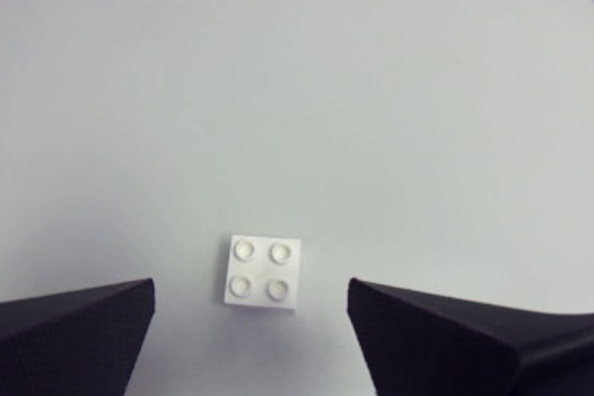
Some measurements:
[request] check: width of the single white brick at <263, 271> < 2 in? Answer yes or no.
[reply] Yes.
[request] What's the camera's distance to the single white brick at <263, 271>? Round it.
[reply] Roughly 16 cm from the viewpoint.
